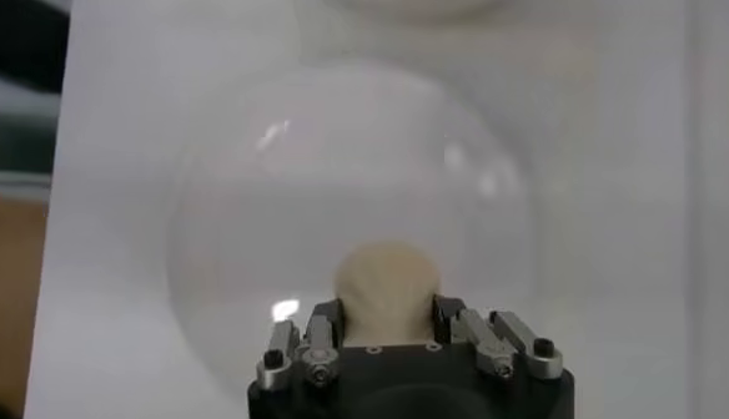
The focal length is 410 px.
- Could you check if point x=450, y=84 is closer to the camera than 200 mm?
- no
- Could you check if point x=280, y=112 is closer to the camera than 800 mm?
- yes
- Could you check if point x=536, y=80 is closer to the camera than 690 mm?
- yes
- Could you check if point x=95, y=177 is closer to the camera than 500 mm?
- yes
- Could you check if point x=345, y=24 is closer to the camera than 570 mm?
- yes
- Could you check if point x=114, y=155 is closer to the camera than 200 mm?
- no
